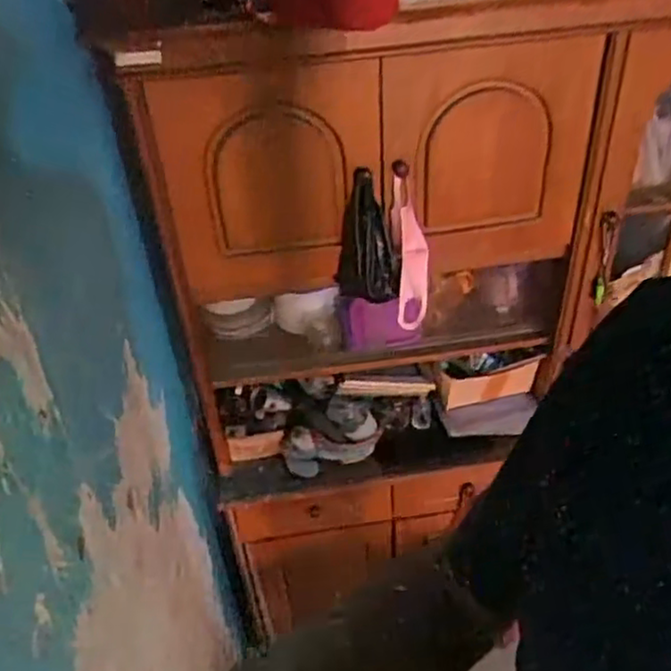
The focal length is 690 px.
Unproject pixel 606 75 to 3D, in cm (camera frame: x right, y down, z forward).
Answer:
(43.0, -41.3, 110.3)

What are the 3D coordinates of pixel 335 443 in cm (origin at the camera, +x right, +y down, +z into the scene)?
(0.1, 24.0, 155.2)

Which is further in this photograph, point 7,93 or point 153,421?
point 153,421

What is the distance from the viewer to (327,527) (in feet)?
5.249

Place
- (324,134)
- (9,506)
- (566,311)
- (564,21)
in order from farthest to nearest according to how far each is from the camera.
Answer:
(566,311)
(324,134)
(564,21)
(9,506)

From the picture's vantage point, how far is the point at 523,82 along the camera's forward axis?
1103mm

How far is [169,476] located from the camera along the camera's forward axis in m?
1.315

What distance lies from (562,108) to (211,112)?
1.856 feet

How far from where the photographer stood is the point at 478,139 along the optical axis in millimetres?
1164

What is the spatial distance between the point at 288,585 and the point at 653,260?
105.8 cm

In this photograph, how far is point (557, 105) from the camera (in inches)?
44.38

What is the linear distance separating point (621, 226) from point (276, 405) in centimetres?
80.3

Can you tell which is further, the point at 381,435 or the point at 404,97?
the point at 381,435

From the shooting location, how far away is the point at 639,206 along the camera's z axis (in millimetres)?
1299

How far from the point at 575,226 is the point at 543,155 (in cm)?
17.8

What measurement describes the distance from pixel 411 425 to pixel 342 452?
0.558 feet

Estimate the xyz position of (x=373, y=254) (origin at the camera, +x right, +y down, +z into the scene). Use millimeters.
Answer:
(67, -143, 1227)

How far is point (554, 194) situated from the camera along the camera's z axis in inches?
49.08

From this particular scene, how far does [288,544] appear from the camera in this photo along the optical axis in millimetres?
1586

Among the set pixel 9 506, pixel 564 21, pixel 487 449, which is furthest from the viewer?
pixel 487 449

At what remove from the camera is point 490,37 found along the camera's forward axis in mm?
1036

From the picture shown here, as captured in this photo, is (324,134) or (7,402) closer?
(7,402)

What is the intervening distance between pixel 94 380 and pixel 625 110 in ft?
3.233
